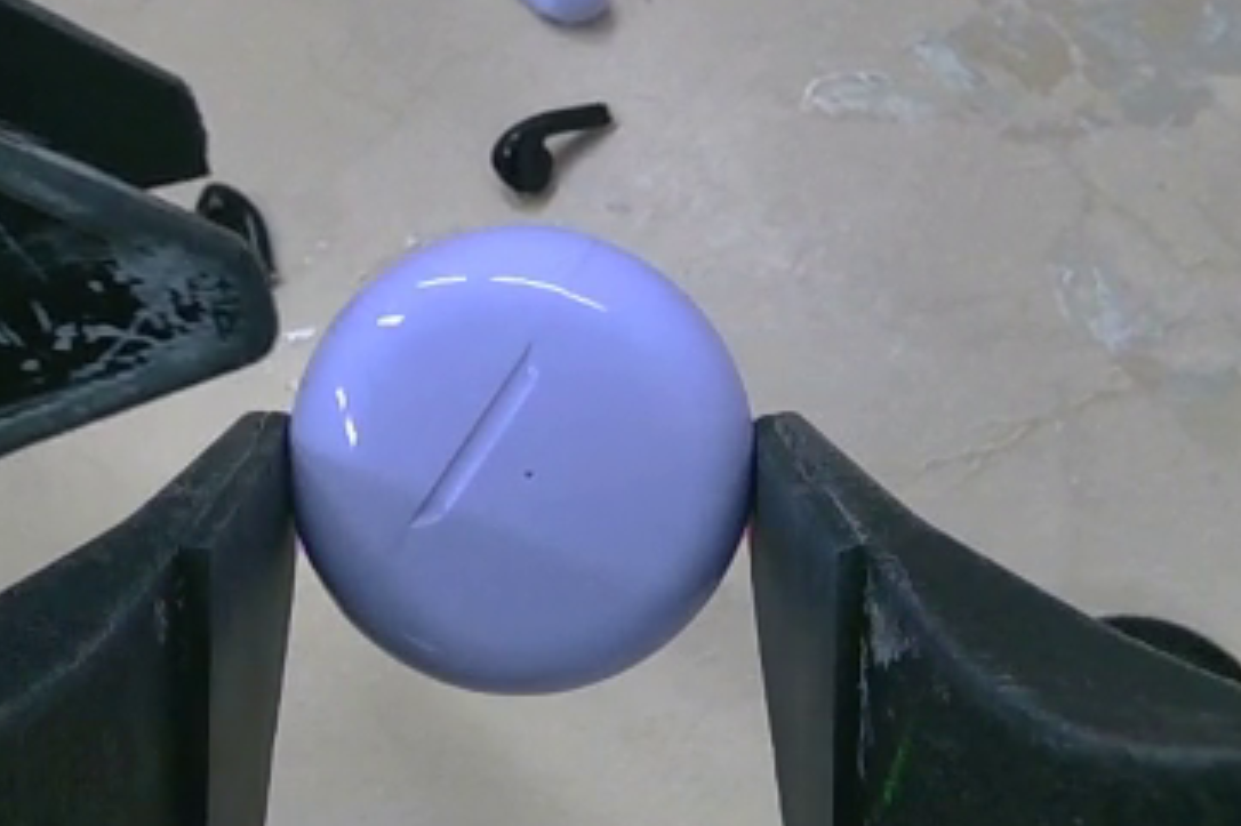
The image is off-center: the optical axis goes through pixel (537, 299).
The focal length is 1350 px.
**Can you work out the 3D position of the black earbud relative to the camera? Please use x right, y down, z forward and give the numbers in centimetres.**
(-0.1, -3.6, 33.8)

